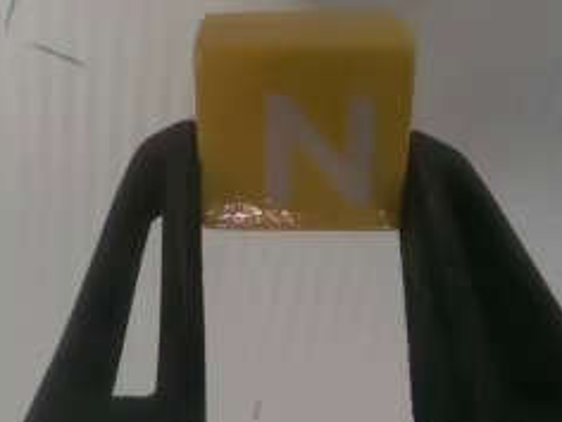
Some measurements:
the block at [303, 72] observed depth (mm): 109
the block at [303, 72] breadth (mm): 31
